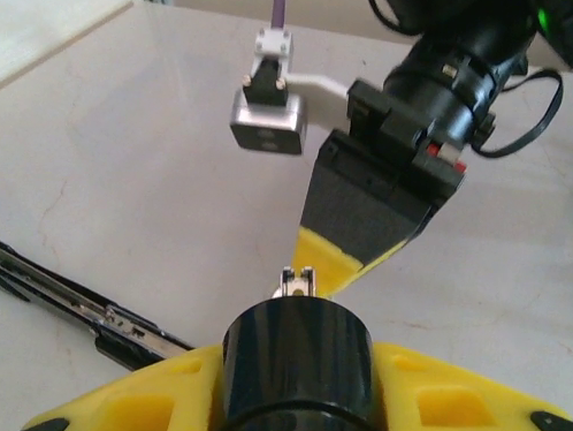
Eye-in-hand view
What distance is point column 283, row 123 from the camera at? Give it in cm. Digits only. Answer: 25
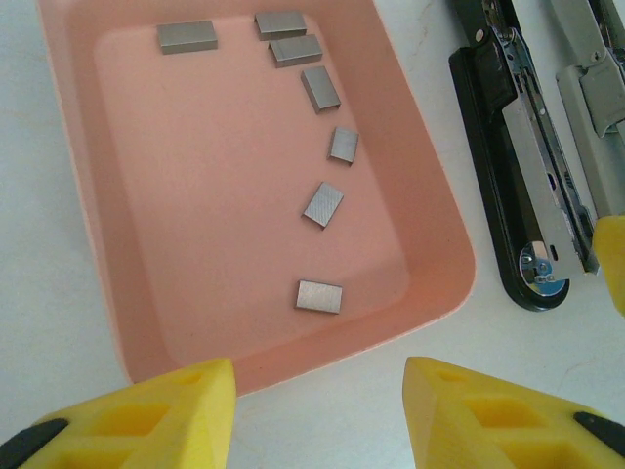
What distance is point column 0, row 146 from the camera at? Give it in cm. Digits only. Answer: 16
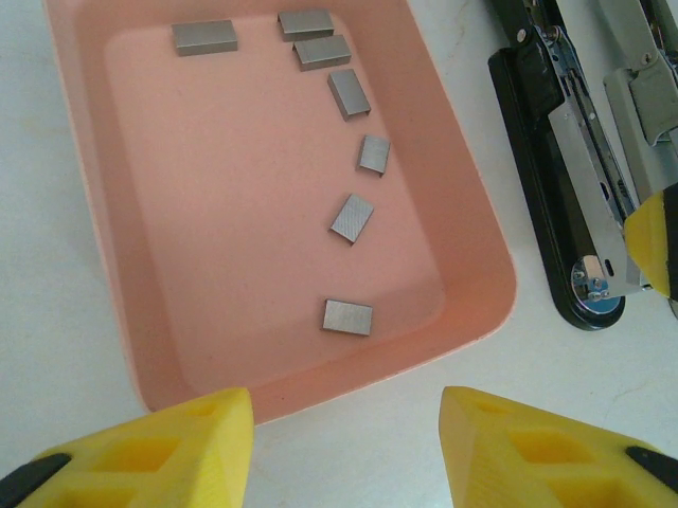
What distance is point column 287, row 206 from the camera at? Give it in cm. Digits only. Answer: 18
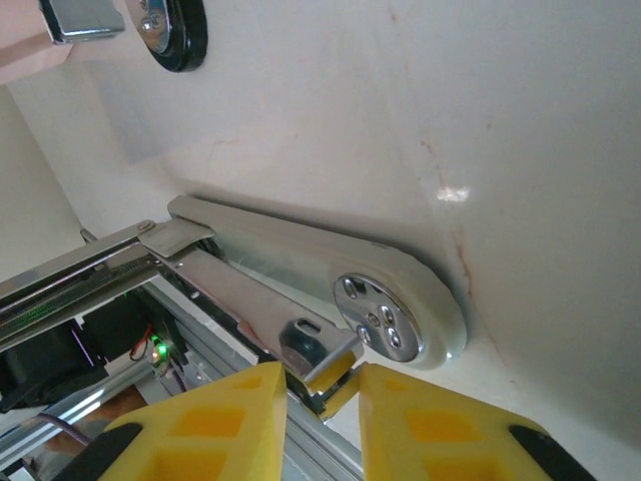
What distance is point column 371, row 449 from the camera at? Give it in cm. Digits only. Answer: 8
